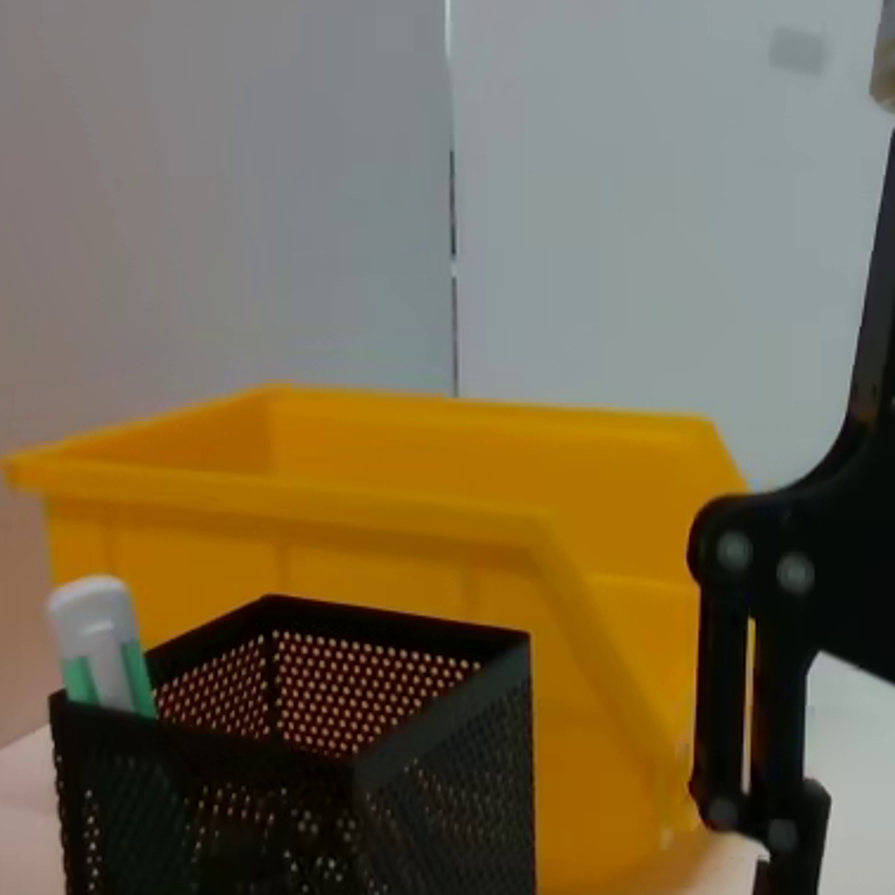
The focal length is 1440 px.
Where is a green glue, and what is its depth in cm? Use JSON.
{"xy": [105, 649], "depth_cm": 27.9}
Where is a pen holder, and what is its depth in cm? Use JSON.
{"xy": [313, 844], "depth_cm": 26.2}
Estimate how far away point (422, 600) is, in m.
0.404
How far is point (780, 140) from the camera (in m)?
0.790
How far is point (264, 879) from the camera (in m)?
0.269
